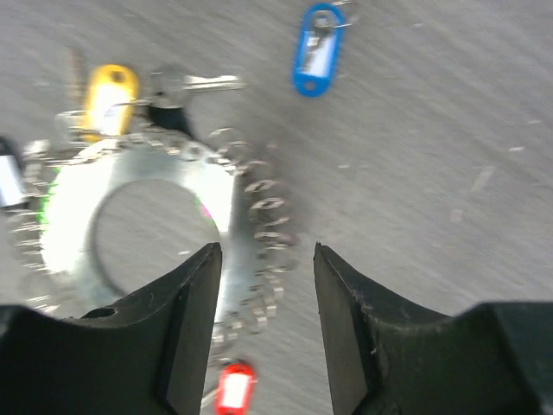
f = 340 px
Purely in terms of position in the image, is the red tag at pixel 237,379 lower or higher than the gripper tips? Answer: Lower
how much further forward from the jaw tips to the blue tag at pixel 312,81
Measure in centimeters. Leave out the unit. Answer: 9.6
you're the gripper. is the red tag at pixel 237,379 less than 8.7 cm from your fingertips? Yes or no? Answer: No
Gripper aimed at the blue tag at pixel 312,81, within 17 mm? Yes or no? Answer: No
